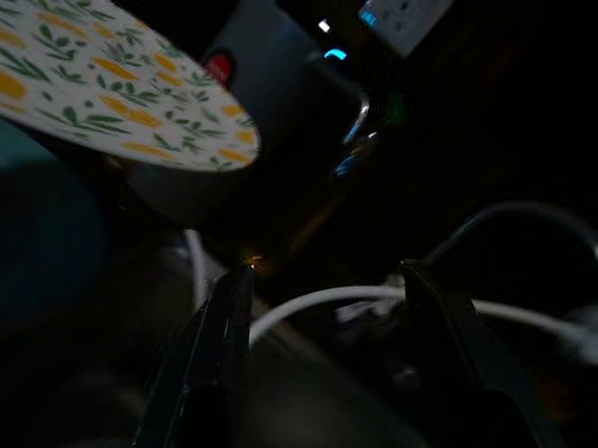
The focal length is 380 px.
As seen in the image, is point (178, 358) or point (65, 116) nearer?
point (178, 358)

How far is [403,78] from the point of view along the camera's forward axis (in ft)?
1.520

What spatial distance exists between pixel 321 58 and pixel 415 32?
16.5cm

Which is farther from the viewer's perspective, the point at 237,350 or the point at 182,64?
the point at 182,64

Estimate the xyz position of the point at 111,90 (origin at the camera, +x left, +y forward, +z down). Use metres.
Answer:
(0.101, 0.205, -0.070)

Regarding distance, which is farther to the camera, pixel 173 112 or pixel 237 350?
pixel 173 112

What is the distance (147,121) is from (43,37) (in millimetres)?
63

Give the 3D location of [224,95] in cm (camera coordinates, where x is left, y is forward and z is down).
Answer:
(5.5, 28.4, -9.2)

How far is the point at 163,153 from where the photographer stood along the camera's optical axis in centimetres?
18.3

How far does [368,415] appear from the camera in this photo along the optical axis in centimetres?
45.0

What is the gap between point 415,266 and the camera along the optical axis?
10.7cm

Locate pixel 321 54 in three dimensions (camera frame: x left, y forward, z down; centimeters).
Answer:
(-2.3, 35.7, -15.5)

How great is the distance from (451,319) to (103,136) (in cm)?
15.1

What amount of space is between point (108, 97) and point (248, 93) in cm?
18.8

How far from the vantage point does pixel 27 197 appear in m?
0.285

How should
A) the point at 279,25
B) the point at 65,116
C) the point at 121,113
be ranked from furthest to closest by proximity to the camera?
1. the point at 279,25
2. the point at 121,113
3. the point at 65,116

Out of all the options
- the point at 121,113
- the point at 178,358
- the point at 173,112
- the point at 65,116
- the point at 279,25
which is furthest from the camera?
the point at 279,25

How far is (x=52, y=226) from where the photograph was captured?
0.281 meters

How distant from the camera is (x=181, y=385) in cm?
6.8

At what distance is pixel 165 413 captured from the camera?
0.063 meters

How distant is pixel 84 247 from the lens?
28.8 cm

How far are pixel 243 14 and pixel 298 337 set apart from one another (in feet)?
1.167
